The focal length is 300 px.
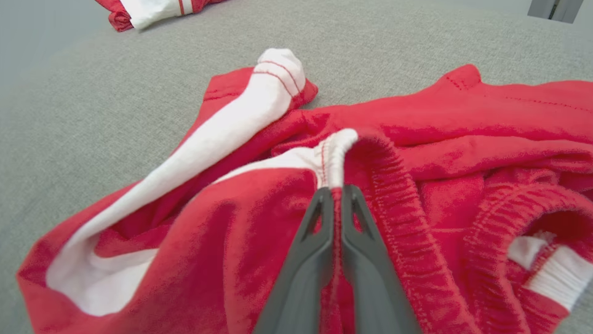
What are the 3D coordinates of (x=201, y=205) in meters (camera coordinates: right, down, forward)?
(-0.030, 0.013, 0.101)

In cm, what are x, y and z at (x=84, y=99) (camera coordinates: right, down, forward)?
(-19.3, -6.2, 29.1)

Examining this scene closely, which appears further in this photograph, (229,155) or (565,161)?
(229,155)

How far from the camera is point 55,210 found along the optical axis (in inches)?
8.37

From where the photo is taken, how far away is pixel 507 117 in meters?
0.12

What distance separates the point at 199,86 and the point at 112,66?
131mm

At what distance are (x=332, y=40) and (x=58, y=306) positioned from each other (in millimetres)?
260

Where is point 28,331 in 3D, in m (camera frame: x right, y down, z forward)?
(-0.145, 0.089, 0.168)

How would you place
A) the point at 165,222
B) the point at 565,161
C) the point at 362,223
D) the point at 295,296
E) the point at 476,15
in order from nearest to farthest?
the point at 295,296 < the point at 362,223 < the point at 565,161 < the point at 165,222 < the point at 476,15

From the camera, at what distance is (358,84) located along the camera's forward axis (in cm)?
22.4

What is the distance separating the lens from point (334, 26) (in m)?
0.29

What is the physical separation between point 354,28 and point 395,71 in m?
0.09

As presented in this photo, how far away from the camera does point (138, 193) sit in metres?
0.13

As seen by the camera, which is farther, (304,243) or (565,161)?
(565,161)

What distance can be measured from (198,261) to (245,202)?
0.03 m

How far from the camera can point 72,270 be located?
0.425ft

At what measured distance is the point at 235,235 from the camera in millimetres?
100

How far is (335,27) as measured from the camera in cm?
29.2

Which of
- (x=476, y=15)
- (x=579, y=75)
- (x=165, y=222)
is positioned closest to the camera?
(x=165, y=222)

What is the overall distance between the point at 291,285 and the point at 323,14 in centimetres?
31.9

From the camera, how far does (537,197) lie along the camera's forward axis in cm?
10.0

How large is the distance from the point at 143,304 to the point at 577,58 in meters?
0.31

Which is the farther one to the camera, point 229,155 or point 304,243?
point 229,155
